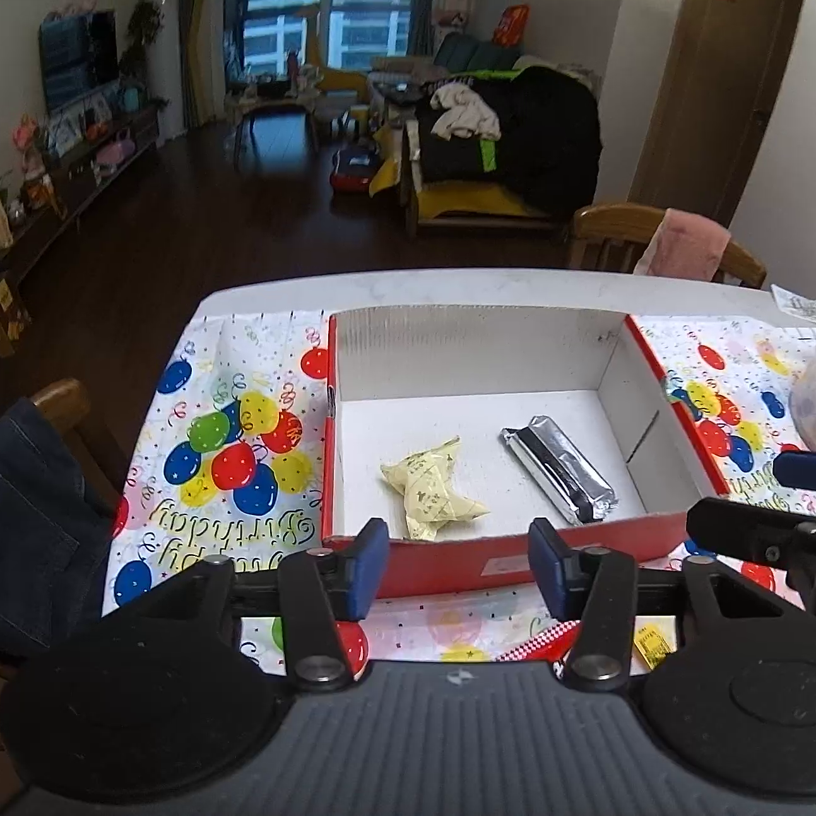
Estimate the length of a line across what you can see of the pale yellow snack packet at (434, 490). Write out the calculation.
True size: about 6.2 cm
Opposite edges: (419, 452), (447, 522)
Size in the image = sqrt((447 - 419)^2 + (522 - 452)^2) = 75 px
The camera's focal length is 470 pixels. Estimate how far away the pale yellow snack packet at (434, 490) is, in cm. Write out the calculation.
Depth = focal length * true size / size in the image = 470 * 6.2 / 75 = 38.9 cm
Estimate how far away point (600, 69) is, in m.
1.670
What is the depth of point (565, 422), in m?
0.479
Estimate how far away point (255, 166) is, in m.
2.703
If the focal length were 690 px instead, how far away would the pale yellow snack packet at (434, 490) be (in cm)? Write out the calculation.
Depth = focal length * true size / size in the image = 690 * 6.2 / 75 = 57.0 cm
